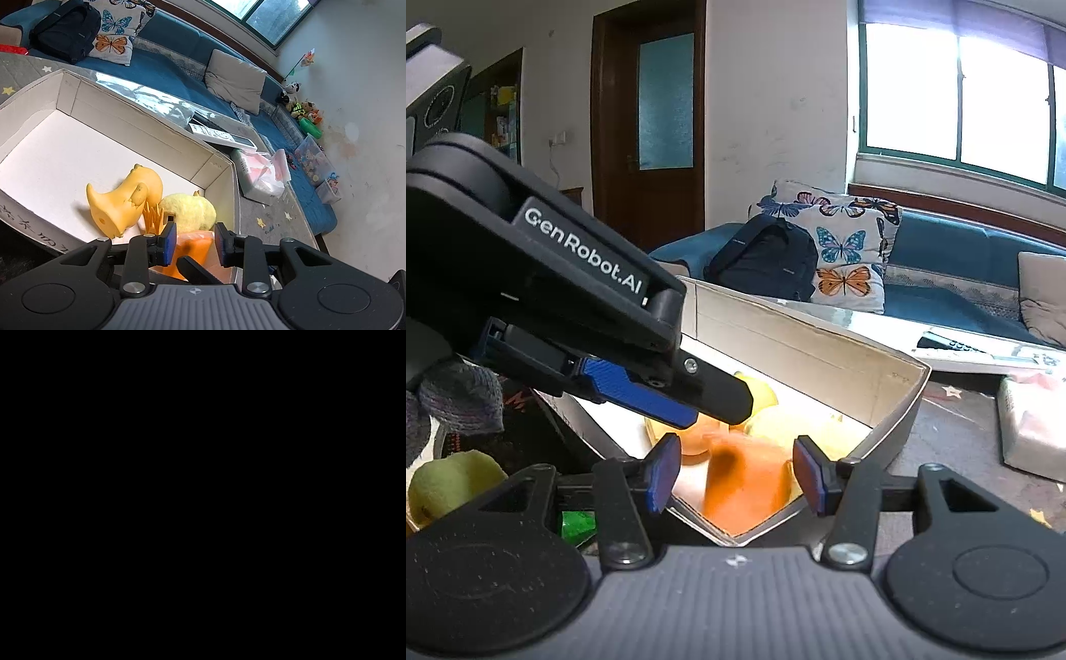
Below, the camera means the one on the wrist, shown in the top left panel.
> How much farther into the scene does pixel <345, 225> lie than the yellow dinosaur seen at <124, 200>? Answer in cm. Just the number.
132.6
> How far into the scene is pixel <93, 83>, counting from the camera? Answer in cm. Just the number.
22.9
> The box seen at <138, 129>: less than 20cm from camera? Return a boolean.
False
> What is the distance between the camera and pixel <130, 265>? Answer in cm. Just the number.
7.1
